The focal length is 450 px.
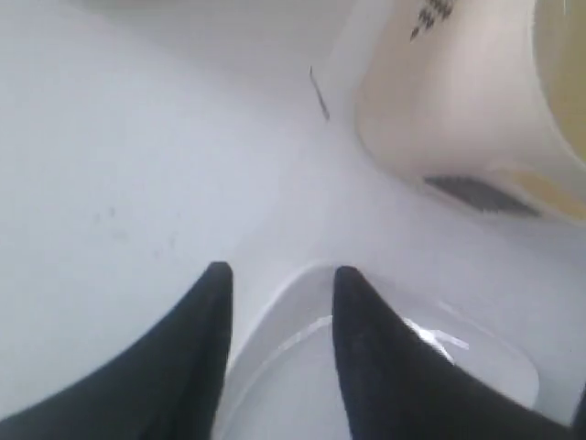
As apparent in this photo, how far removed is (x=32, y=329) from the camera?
0.767 feet

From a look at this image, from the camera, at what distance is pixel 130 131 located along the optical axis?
264 millimetres

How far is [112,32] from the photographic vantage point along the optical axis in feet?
0.876

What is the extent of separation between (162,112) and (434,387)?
23.6 cm

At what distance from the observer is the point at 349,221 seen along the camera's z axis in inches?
12.15

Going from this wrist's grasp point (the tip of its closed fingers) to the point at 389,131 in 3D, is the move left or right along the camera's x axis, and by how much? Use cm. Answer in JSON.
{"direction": "right", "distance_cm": 5.9}

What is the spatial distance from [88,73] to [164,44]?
4.8 cm

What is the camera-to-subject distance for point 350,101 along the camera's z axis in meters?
0.320

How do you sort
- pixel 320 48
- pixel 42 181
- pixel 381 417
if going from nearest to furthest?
pixel 381 417 → pixel 42 181 → pixel 320 48

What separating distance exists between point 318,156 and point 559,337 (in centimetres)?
25.4

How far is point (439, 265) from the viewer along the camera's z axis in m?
0.333

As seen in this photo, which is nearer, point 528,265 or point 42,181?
point 42,181

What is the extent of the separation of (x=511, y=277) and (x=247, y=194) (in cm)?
22.3

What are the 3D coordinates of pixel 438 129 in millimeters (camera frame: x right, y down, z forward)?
(69, -33, 215)

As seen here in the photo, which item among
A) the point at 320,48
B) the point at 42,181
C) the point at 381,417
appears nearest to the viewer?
the point at 381,417

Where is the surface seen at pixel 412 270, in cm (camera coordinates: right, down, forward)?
(8.6, 5.1, 32.3)

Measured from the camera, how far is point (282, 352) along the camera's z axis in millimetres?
282

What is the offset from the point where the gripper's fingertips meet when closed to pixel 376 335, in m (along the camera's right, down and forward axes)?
(0.019, -0.002, -0.020)

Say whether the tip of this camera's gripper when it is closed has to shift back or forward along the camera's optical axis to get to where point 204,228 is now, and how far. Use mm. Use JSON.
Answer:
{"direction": "forward", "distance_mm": 152}

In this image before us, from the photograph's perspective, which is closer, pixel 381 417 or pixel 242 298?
pixel 381 417

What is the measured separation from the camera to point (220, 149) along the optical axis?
28.1 cm

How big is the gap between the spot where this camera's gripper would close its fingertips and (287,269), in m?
0.169

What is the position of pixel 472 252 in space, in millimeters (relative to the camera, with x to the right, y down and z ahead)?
(138, 40, 346)

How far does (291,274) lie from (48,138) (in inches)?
6.31

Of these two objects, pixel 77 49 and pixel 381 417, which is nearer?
pixel 381 417

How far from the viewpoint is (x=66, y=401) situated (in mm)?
66

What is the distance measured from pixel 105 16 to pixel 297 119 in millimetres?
130
